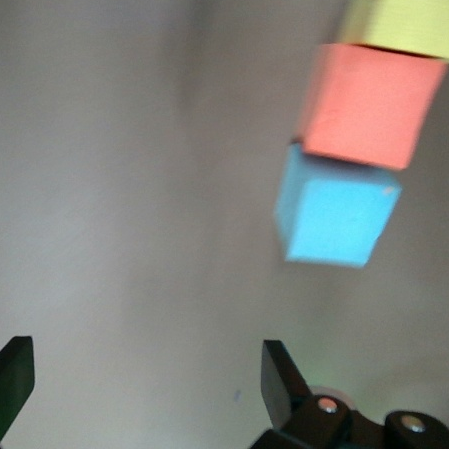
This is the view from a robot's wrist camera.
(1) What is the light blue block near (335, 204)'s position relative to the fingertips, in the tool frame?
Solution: 0.117m to the right; 0.060m up; 0.095m forward
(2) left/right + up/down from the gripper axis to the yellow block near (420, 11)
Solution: 0.138m to the right; 0.163m up
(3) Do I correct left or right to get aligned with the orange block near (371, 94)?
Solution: right
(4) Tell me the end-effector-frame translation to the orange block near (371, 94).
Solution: 0.124m to the right; 0.125m up; 0.068m forward
